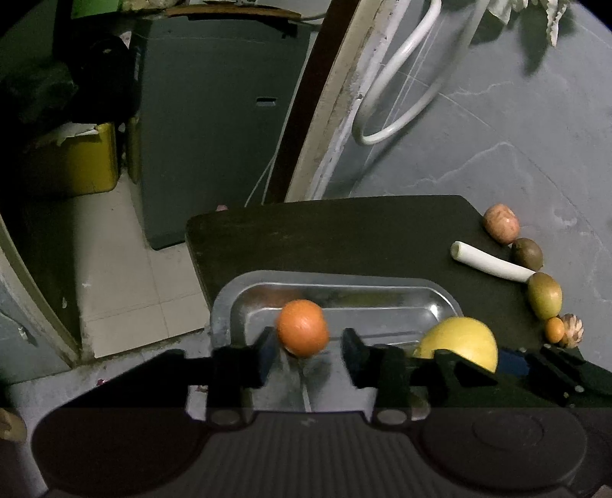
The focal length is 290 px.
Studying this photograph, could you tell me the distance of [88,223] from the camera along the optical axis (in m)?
0.992

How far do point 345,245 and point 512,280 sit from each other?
0.914 feet

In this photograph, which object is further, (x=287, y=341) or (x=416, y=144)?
(x=416, y=144)

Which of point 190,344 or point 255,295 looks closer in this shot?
point 255,295

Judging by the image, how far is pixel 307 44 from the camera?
0.708 metres

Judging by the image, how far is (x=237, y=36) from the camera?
578 millimetres

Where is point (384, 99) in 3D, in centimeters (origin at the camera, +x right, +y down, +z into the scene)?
(16.2, -35.6, 52.0)

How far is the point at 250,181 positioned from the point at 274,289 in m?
0.958

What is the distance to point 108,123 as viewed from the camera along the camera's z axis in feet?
2.931

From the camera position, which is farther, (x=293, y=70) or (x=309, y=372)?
(x=293, y=70)

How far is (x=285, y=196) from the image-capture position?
72.5 cm

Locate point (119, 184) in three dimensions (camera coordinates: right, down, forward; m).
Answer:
(-0.981, -0.423, 1.191)

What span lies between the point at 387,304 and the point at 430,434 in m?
0.178

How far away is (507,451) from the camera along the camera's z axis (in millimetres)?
40

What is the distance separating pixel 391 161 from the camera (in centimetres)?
60.4

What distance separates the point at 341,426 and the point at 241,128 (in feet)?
3.148

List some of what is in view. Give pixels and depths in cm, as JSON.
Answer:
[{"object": "metal tray", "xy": [229, 302], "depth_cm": 16.6}, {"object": "dark table", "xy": [344, 233], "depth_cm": 27.0}, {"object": "orange tangerine", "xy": [301, 327], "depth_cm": 14.5}]

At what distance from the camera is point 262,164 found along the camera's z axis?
102.9 centimetres
